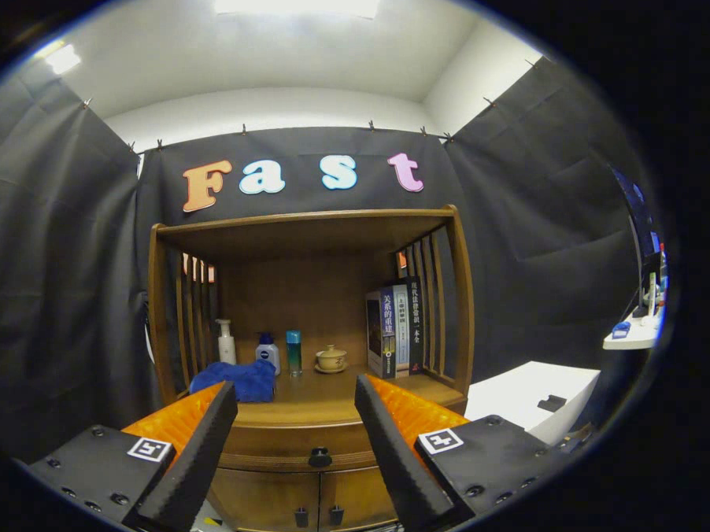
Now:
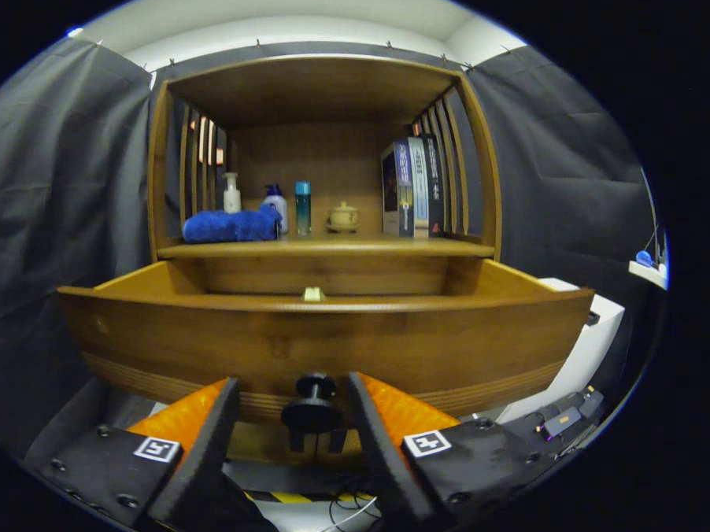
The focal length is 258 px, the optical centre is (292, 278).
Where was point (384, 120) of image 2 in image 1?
[370, 255]
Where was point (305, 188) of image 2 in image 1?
[296, 337]
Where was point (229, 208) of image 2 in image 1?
[225, 356]
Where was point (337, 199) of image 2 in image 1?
[324, 339]
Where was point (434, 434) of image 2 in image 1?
on the gripper
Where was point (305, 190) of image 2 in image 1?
[295, 339]
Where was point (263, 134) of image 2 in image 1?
[252, 270]
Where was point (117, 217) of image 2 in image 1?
[109, 327]
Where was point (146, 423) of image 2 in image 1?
on the gripper
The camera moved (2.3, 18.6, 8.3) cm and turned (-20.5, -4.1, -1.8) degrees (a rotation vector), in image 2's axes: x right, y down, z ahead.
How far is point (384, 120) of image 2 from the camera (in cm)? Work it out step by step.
Match in image 1: (370, 255)
Lens distortion: too large to triangulate
Depth by eye ≈ 57.9 cm
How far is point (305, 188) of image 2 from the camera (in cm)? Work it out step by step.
Match in image 1: (296, 337)
Lens distortion: too large to triangulate
Depth by eye ≈ 60.7 cm
